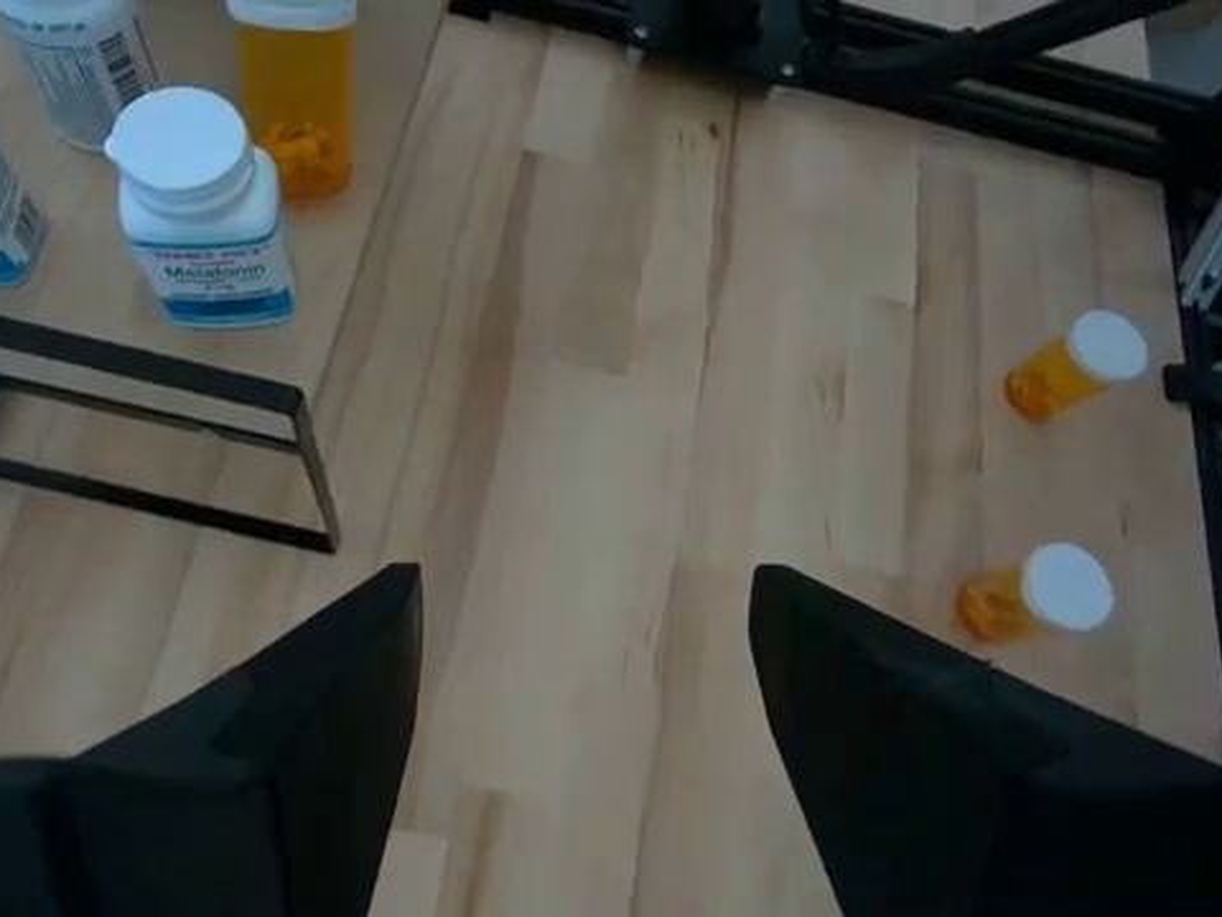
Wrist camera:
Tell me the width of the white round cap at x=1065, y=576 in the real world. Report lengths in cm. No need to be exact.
Best guess: 5 cm.

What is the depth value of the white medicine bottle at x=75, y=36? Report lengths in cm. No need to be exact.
I'd say 29 cm.

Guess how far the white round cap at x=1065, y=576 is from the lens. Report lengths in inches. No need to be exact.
That's 17 in.

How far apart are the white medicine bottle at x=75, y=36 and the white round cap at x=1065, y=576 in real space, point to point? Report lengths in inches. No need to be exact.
20 in

